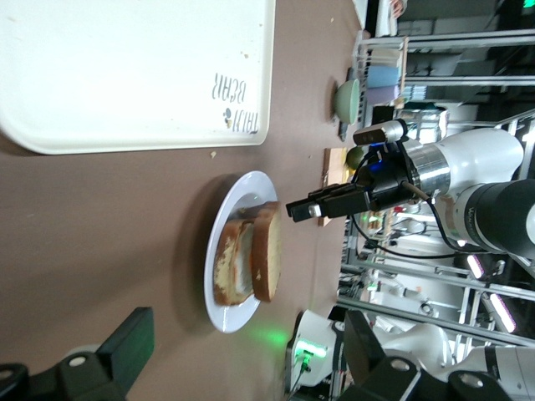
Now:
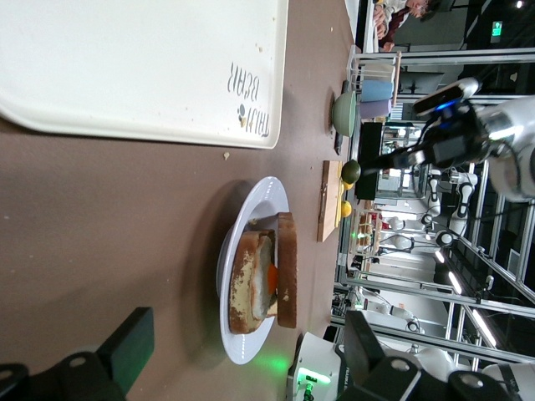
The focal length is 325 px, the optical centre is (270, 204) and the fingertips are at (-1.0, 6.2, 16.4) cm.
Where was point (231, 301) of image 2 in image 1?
[215, 279]
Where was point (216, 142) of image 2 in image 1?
[202, 145]
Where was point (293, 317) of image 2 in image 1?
[266, 293]
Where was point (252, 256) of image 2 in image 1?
[234, 241]
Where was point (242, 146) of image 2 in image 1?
[229, 145]
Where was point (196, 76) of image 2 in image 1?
[180, 91]
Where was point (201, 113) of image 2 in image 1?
[186, 121]
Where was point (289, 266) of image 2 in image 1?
[260, 250]
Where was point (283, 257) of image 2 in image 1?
[256, 243]
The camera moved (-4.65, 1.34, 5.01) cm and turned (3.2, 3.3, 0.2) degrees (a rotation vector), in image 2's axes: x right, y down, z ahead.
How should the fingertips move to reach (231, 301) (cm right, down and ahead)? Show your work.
In image 1: (215, 279)
Lens distortion: small
Without the rotation = (215, 279) rotated by (-3.2, -3.3, -0.2) degrees = (195, 300)
Disparity in x = 195 - 231 = -36 px
Pixels from centre = 195 - 270 = -75 px
Depth = (focal length * move right - pixels from centre * move ahead) / disparity = (325 * (-4.65) - (-75) * 5.01) / (-36) = (-1511.25 - (-375.75)) / (-36) = -1135.5 / (-36) = 31.5 cm
Right of the camera = (x - centre x) * depth / focal length = (231 - 270) * 31.5 / 325 = -3.8 cm
Down from the camera = (y - centre y) * depth / focal length = (301 - 204) * 31.5 / 325 = 9.4 cm
From the fingertips = (right, down, depth) - fingertips = (-3.8, 9.4, 31.5) - (-1.0, 6.2, 16.4) = (-2.8, 3.2, 15.1) cm
Between the fingers? no
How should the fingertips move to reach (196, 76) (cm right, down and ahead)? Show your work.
In image 1: (180, 91)
Lens distortion: small
Without the rotation = (180, 91) rotated by (-3.2, -3.3, -0.2) degrees = (161, 110)
Disparity in x = 161 - 196 = -35 px
Pixels from centre = 161 - 270 = -109 px
Depth = (focal length * move right - pixels from centre * move ahead) / disparity = (325 * (-4.65) - (-109) * 5.01) / (-35) = (-1511.25 - (-546.09)) / (-35) = -965.16 / (-35) = 27.6 cm
Right of the camera = (x - centre x) * depth / focal length = (196 - 270) * 27.6 / 325 = -6.3 cm
Down from the camera = (y - centre y) * depth / focal length = (76 - 204) * 27.6 / 325 = -10.9 cm
From the fingertips = (right, down, depth) - fingertips = (-6.3, -10.9, 27.6) - (-1.0, 6.2, 16.4) = (-5.3, -17.1, 11.2) cm
Between the fingers? no
